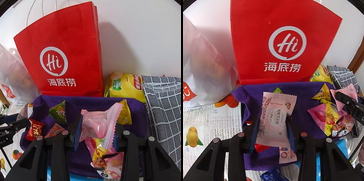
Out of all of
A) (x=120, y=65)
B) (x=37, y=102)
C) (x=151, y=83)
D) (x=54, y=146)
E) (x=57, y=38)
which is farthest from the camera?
(x=120, y=65)

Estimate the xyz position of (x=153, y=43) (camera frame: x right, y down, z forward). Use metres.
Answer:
(0.217, -0.170, 0.207)

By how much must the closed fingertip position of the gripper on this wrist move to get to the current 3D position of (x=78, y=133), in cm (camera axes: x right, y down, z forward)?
(-2.1, 0.0, -4.9)

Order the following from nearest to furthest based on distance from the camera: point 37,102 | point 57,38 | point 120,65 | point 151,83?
1. point 57,38
2. point 151,83
3. point 37,102
4. point 120,65

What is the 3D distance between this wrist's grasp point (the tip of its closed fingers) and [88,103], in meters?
0.130

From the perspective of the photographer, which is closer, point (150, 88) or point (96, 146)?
point (96, 146)

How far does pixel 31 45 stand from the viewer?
0.506 feet

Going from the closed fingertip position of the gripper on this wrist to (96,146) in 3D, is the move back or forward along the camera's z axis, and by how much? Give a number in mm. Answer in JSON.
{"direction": "forward", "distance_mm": 28}

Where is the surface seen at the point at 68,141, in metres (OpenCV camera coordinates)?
(-0.021, 0.046, 0.065)

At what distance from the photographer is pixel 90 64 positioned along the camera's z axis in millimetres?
178

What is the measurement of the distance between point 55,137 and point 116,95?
0.211 metres

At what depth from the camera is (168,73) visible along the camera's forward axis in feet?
0.860

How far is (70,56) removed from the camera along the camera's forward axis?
0.562 feet

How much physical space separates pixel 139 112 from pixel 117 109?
5.63 inches

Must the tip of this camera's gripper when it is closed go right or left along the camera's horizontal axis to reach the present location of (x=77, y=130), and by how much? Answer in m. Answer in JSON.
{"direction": "left", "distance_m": 0.022}

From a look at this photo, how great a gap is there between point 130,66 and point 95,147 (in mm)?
290

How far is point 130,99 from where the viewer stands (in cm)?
22.5

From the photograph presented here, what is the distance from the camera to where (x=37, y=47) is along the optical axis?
6.27 inches

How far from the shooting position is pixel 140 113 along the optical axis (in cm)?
18.9

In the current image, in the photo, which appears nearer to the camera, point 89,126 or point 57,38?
point 89,126

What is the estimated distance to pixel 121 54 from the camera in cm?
26.6

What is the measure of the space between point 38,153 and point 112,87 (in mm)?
241

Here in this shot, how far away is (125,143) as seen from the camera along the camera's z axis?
6.0cm

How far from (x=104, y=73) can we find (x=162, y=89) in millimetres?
225

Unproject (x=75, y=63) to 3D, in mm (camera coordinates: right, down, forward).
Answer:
(-34, -60, 182)

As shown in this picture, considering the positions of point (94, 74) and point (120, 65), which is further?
point (120, 65)

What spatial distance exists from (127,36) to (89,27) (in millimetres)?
169
